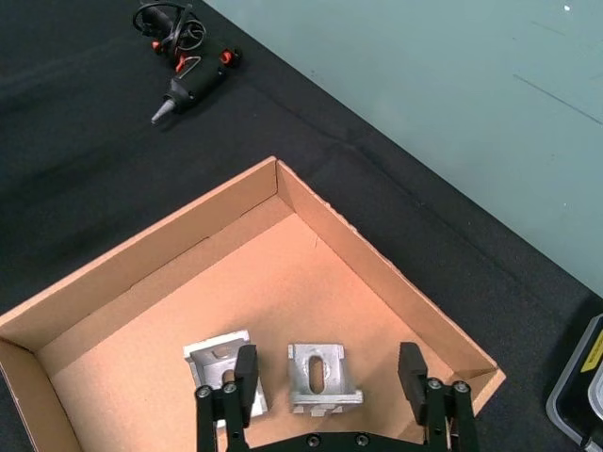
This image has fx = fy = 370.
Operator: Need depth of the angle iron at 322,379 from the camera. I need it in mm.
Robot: 227 millimeters
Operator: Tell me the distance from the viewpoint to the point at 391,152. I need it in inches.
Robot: 12.8 inches
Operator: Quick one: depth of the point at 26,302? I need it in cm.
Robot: 20.5 centimeters
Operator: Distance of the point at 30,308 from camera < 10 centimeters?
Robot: Nope
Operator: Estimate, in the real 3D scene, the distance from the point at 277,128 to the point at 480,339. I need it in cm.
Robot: 23.7 centimeters
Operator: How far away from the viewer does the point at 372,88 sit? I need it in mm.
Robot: 687 millimeters
